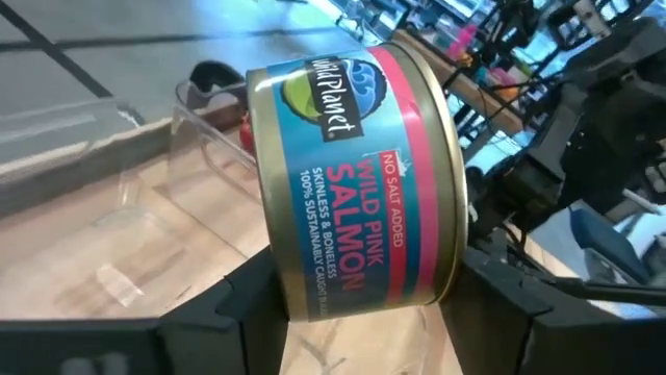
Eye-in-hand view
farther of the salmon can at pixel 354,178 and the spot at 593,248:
spot at 593,248
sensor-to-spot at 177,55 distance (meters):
2.059
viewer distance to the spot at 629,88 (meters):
0.266
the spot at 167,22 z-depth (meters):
2.273
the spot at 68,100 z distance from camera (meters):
1.418
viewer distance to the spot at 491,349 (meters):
0.073
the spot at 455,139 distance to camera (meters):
0.073
